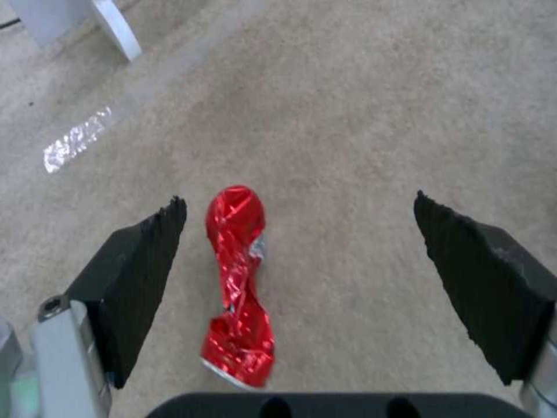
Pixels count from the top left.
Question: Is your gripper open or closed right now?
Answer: It is open.

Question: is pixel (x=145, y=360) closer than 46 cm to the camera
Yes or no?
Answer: yes

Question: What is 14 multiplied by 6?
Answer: 14 multiplied by 6 is 84.

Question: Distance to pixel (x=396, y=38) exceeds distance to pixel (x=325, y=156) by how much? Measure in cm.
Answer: 6.6 cm

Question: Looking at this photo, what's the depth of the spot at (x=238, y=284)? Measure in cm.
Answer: 20.8 cm

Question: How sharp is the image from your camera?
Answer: The image is somewhat soft and slightly blurry, though the main shapes are still clear.

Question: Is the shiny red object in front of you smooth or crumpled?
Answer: It is crumpled, with creases and a twisted middle.

